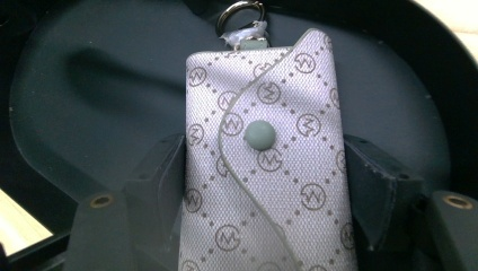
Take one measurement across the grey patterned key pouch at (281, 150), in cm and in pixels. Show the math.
Real size ≈ 5.5 cm
Edges: (187, 150), (343, 150)
Apparent size = 343 - 187 = 156 px
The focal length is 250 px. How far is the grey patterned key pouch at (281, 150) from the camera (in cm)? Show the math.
Depth = focal length × real size / apparent size = 250 × 5.5 / 156 = 8.8 cm
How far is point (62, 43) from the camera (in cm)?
18.2
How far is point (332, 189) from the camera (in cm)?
8.0
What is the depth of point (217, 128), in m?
0.09
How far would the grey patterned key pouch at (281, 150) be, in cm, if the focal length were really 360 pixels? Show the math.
Depth = focal length × real size / apparent size = 360 × 5.5 / 156 = 12.7 cm
